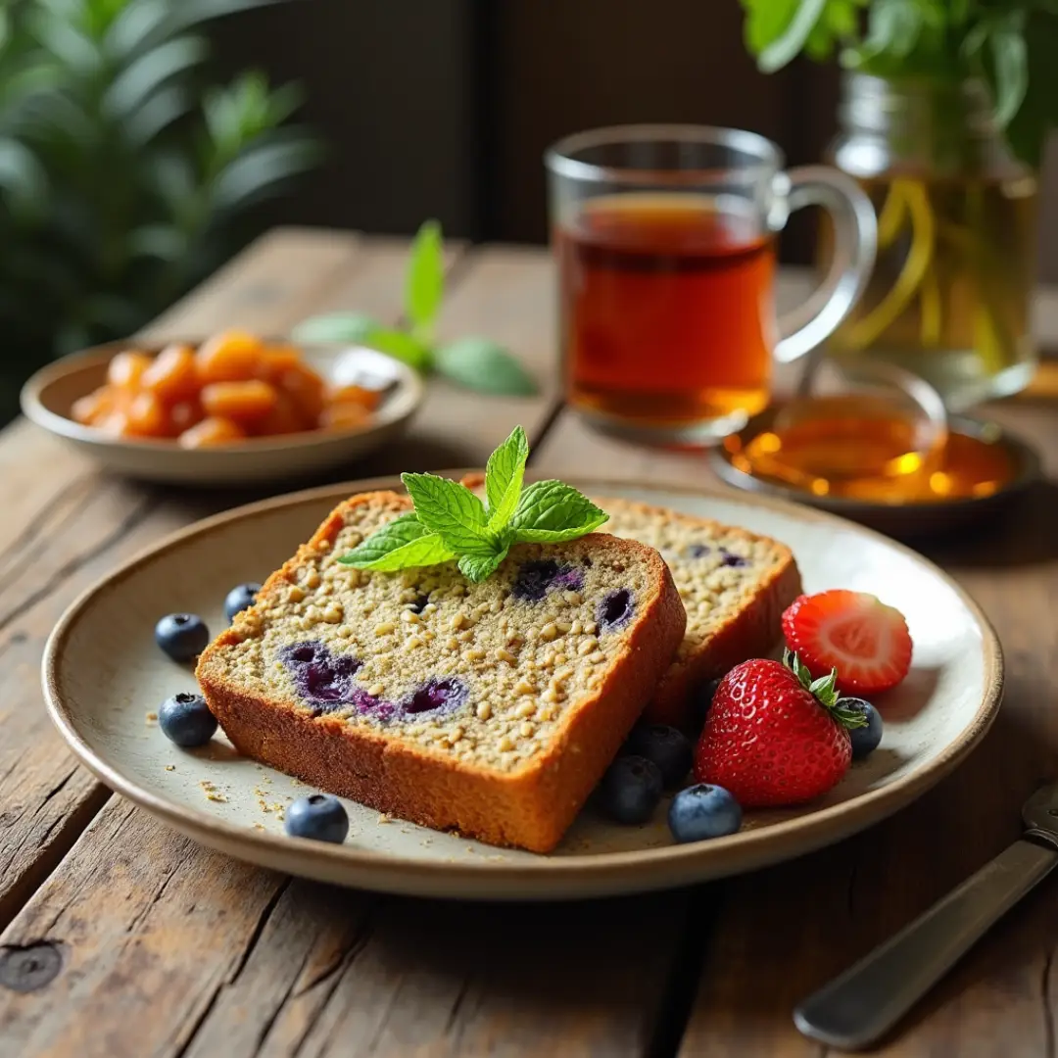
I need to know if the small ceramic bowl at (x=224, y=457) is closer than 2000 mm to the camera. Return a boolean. True
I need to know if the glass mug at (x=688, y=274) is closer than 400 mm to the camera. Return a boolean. False
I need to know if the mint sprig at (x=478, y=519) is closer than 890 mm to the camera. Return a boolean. True
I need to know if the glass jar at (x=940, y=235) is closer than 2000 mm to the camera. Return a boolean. True
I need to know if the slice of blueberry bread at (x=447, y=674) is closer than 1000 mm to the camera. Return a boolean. True
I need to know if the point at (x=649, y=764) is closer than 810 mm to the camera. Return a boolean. True
